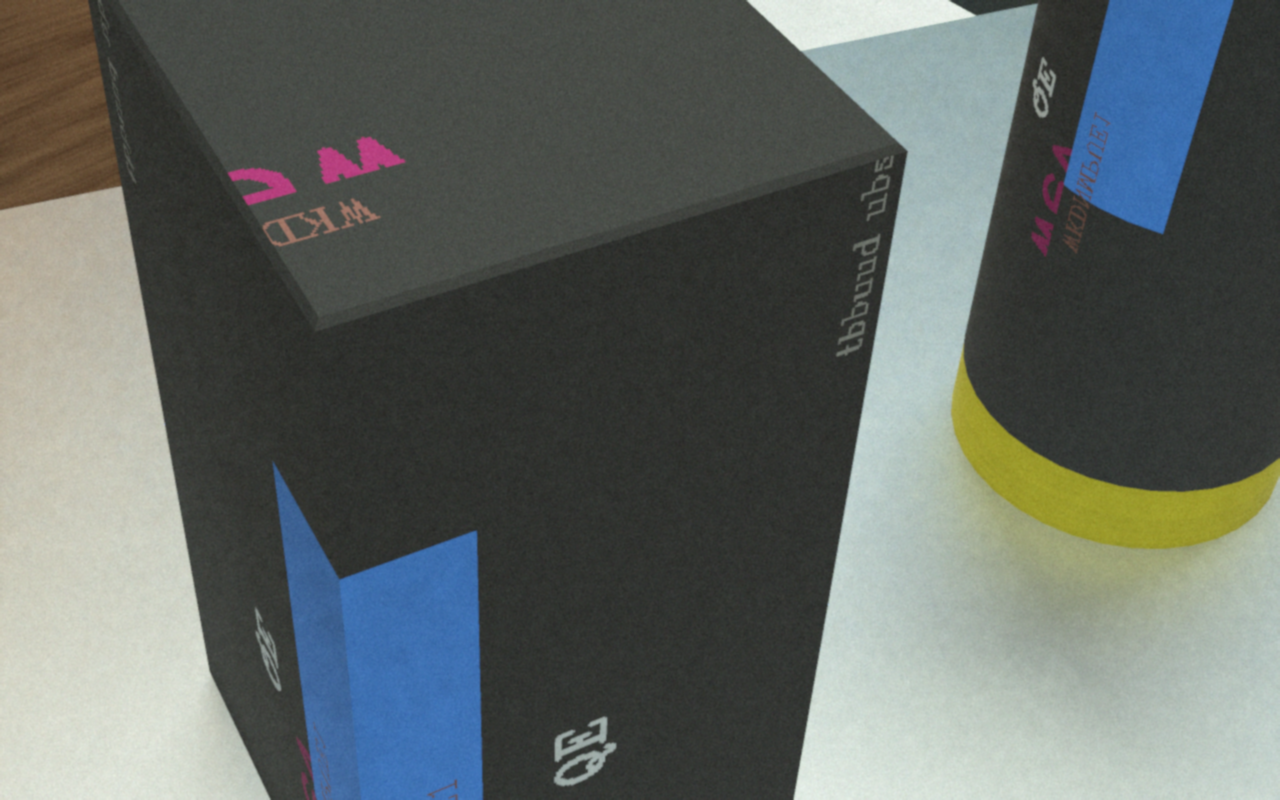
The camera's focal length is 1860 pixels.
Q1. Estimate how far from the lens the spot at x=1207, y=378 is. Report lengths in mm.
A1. The range from the camera to the spot at x=1207, y=378 is 306 millimeters.

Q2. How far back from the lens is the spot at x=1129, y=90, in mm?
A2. The range from the camera to the spot at x=1129, y=90 is 278 millimeters.

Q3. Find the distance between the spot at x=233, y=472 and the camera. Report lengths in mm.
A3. The distance from the camera to the spot at x=233, y=472 comes out to 228 millimeters.

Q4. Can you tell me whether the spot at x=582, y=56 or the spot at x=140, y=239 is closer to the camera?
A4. Looking at the spot at x=582, y=56 and the spot at x=140, y=239, what sits nearer the lens is the spot at x=582, y=56.

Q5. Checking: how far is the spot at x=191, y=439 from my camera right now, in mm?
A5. The z-distance from the camera to the spot at x=191, y=439 is 248 millimeters.

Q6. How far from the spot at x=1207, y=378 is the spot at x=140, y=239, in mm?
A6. The spot at x=140, y=239 and the spot at x=1207, y=378 are 173 millimeters apart.

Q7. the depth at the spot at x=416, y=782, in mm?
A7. The image puts the spot at x=416, y=782 at a depth of 222 millimeters.

